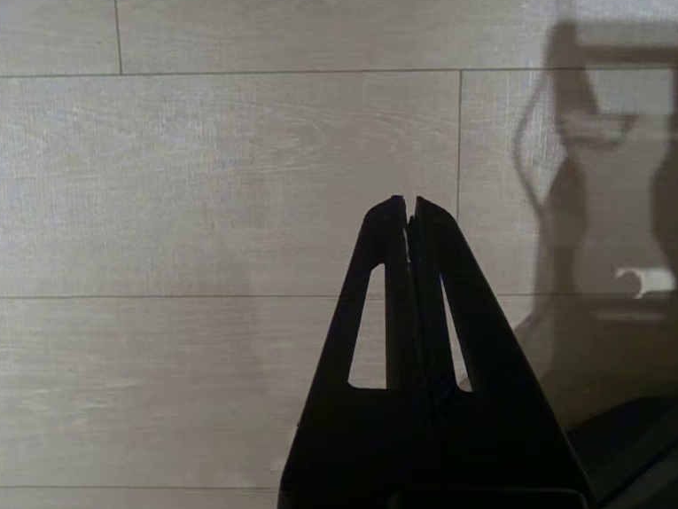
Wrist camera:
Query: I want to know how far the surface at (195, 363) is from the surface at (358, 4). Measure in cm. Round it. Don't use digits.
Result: thirty-five centimetres
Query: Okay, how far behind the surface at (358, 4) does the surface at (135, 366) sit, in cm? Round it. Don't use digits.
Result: nine centimetres
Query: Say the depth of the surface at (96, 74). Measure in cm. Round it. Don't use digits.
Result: fifty centimetres
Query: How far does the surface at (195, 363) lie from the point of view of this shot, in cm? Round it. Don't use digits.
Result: fifty-five centimetres
